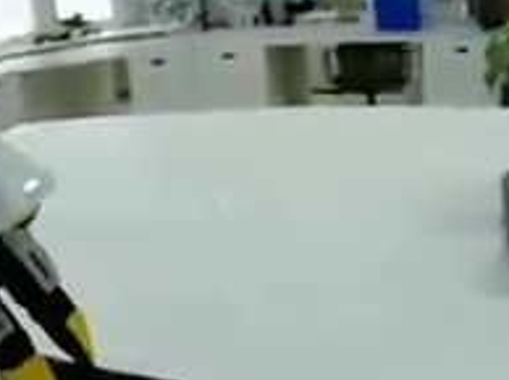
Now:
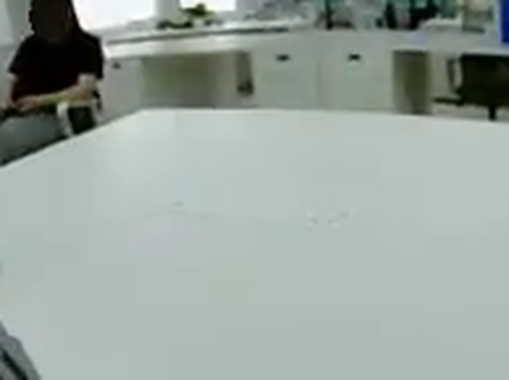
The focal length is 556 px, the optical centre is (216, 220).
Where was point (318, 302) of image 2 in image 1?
[188, 290]
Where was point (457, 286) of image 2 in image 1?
[323, 262]
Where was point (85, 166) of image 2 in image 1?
out of view
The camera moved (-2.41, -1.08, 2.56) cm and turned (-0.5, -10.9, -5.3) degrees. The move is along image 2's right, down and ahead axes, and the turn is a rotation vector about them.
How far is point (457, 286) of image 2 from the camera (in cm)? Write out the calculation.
In image 1: (323, 262)
Lens distortion: too large to triangulate
Estimated depth ~ 46.6 cm
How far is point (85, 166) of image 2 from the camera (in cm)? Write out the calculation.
In image 1: out of view, so can't triangulate
Estimated depth ~ 95.9 cm
